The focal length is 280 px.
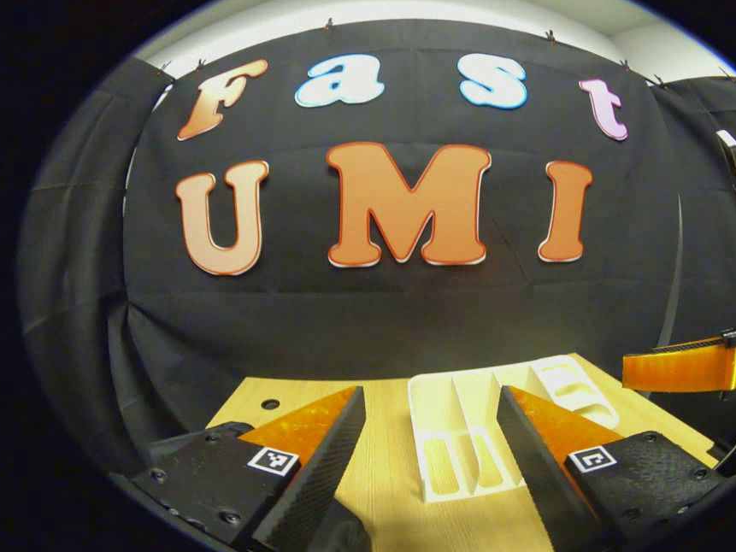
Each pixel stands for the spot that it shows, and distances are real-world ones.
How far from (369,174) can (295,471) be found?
601 millimetres

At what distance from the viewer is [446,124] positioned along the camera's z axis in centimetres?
52.7

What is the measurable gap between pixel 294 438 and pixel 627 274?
3.210 feet

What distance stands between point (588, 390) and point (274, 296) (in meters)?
0.75

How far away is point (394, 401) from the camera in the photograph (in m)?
0.65

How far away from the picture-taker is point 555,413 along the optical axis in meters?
0.09

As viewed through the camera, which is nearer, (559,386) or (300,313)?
(559,386)

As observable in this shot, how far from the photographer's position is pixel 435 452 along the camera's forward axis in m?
0.45

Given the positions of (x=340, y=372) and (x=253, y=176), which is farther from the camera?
(x=340, y=372)

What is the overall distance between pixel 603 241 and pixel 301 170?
0.83 meters

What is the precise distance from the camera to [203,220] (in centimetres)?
64.1

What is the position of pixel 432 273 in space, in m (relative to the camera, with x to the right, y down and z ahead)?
(0.151, -0.006, 0.633)

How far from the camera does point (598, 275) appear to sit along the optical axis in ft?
1.92

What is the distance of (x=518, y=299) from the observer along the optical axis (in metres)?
0.64

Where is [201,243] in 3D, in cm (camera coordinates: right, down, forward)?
(-47.1, -10.2, 65.8)

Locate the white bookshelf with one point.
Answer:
[467,432]

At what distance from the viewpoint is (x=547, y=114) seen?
1.604 ft

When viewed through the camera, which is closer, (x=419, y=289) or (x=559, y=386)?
(x=559, y=386)
